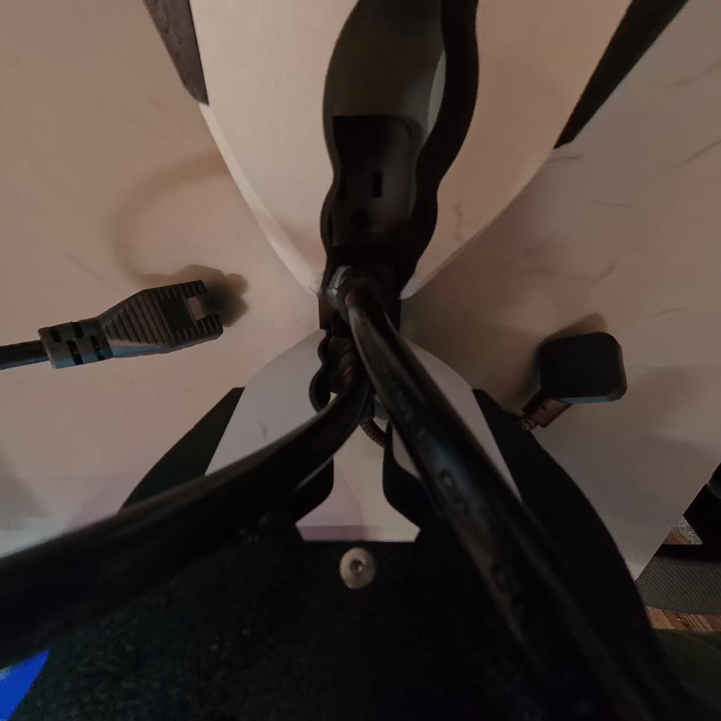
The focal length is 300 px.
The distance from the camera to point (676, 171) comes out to 13.3 cm.
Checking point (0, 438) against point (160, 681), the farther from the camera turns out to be point (0, 438).
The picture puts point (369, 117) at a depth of 10.9 cm.
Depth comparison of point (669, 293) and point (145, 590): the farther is point (669, 293).
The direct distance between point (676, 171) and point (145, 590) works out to 22.4 cm.
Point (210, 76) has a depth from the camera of 5.2 cm.
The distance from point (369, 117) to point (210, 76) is 7.5 cm.
